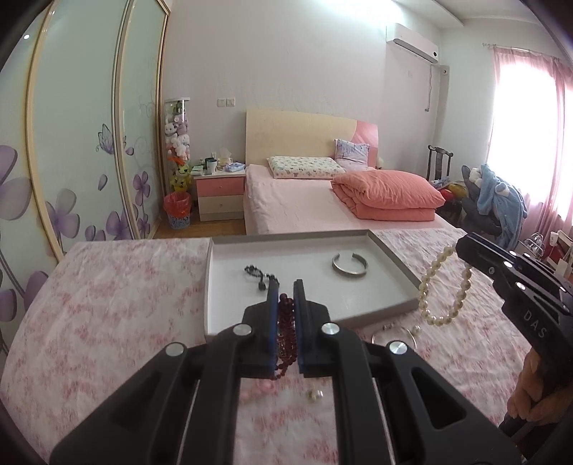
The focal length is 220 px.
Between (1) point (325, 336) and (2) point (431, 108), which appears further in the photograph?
(2) point (431, 108)

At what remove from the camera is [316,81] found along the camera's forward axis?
1.843m

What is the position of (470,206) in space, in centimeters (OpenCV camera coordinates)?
(173.0, -25.2, 151.6)

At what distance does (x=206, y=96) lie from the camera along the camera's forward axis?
5.590ft

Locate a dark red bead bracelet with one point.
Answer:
[285, 333]

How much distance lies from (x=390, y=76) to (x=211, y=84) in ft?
6.646

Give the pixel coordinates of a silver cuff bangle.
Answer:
(350, 264)

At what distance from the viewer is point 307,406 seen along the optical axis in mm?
174

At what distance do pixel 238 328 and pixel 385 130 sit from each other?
9.213 feet

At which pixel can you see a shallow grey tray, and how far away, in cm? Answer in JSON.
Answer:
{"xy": [398, 267], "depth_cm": 35.6}

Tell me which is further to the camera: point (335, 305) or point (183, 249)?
point (183, 249)

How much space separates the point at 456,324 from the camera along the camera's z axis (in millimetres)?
254

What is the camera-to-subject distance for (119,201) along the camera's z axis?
1.129m

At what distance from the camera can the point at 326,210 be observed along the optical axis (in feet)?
4.351

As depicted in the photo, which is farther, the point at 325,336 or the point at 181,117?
the point at 181,117

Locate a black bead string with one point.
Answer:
(259, 274)

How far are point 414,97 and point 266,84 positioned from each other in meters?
1.908

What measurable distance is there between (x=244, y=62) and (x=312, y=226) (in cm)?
174.7

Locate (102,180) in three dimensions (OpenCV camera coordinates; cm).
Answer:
(-105.8, -30.5, 91.8)

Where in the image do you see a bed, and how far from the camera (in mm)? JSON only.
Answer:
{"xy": [304, 204], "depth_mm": 1381}

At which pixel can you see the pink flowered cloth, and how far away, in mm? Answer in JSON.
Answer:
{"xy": [107, 304], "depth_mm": 246}

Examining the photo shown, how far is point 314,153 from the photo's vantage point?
2.153 metres

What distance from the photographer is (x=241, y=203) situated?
6.438 ft
